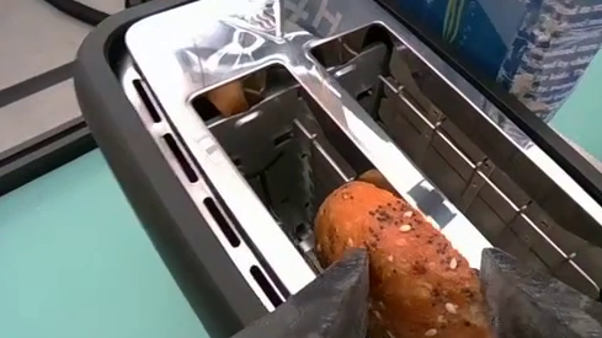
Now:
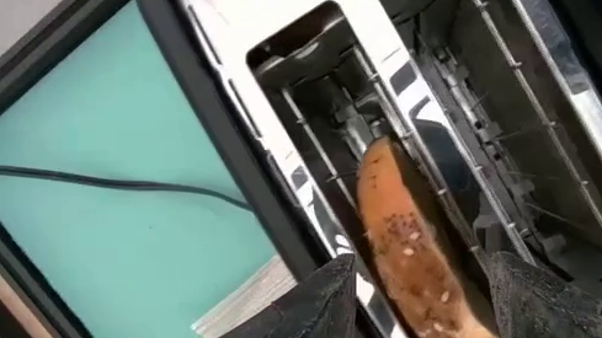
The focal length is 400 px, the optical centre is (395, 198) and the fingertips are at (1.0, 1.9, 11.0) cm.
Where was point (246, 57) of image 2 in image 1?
[192, 100]
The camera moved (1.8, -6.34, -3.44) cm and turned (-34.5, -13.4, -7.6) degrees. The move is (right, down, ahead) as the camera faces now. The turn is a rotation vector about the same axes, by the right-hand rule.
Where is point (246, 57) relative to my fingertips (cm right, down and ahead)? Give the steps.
Same point in image 1: (192, 100)
Lens distortion: small
Without the rotation = (192, 100) rotated by (34.5, 13.4, 7.6) degrees = (277, -252)
Shift in y = -252 - 57 = -309 px
Pixels from centre = -252 - 198 = -450 px
Depth = (focal length * move down - pixels from centre * move ahead) / shift = (400 * (-6.34) - (-450) * (-3.44)) / (-309) = (-2536 - 1548) / (-309) = -4084 / (-309) = 13.2 cm
Right of the camera = (x - centre x) * depth / focal length = (246 - 395) * 13.2 / 400 = -4.9 cm
Down from the camera = (y - centre y) * depth / focal length = (57 - 198) * 13.2 / 400 = -4.7 cm
Offset = (right, down, depth) - fingertips = (-4.9, -4.7, 13.2) - (1.0, 1.9, 11.0) = (-5.9, -6.6, 2.2) cm
Is that point where the fingertips would close? no
